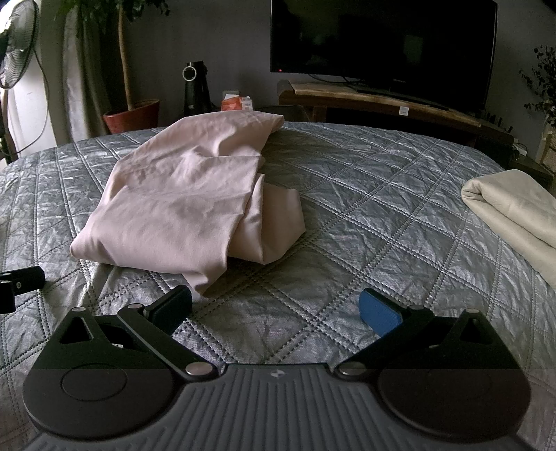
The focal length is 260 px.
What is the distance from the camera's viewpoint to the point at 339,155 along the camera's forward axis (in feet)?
1.202

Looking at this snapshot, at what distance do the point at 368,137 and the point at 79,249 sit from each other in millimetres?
468

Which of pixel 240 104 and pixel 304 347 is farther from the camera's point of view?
pixel 240 104

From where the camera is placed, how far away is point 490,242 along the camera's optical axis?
218mm

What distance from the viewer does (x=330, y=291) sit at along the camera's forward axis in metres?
0.183

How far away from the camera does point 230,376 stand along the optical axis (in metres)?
0.059

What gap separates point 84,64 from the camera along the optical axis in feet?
2.644

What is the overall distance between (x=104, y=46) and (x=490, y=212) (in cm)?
162.9

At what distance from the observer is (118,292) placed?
0.175 metres

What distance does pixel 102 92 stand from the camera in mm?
926

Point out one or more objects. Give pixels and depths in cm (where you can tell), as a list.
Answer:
- silver-grey quilted bedspread (365, 215): 25.4 cm
- cream folded cloth (517, 215)
- pale pink soft cotton garment (181, 194)

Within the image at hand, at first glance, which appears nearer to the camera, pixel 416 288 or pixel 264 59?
pixel 416 288

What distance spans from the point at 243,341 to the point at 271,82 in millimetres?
1362

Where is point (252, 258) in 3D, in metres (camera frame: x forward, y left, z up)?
(0.183, 0.015, -0.016)

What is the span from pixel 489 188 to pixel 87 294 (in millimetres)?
428

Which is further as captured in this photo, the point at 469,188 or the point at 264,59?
the point at 264,59

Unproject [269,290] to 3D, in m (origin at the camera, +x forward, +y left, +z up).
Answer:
(0.185, 0.004, -0.040)

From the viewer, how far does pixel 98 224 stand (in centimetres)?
17.6
